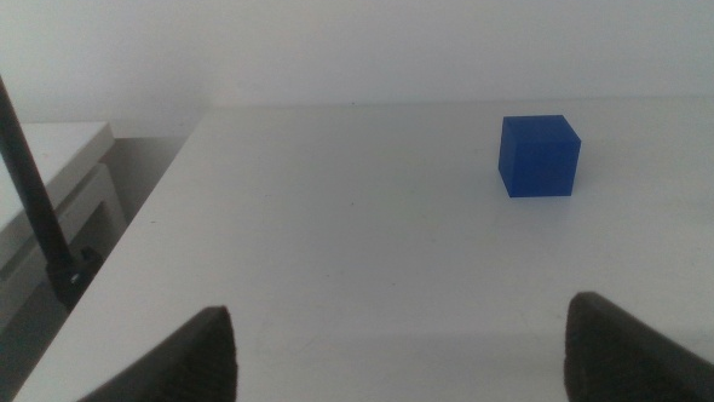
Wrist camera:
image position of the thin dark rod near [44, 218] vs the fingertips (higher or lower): higher
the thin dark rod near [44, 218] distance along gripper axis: 0.31 meters
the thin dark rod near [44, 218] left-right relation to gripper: left
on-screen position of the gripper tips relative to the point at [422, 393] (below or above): above
